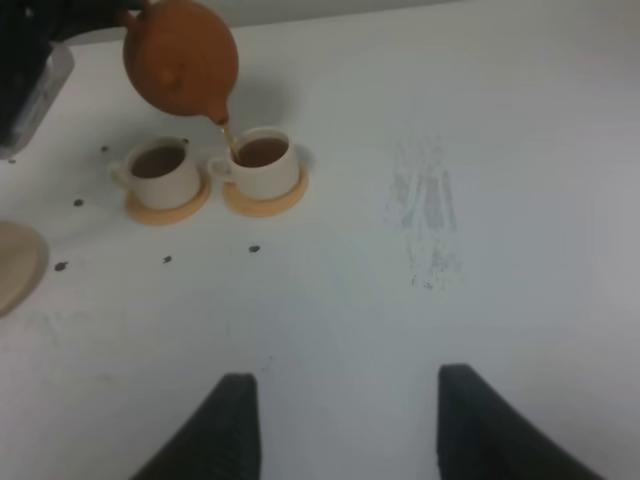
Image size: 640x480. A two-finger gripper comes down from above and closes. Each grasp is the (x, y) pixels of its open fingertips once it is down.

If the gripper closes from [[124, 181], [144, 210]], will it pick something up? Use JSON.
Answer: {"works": false, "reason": "finger_hits_object"}

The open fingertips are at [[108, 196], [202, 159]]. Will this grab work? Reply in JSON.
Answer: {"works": true}

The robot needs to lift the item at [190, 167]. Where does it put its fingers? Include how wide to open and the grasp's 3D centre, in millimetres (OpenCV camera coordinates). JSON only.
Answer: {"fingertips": [[132, 215], [206, 161]], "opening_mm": 81, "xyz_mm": [-125, -48, 516]}

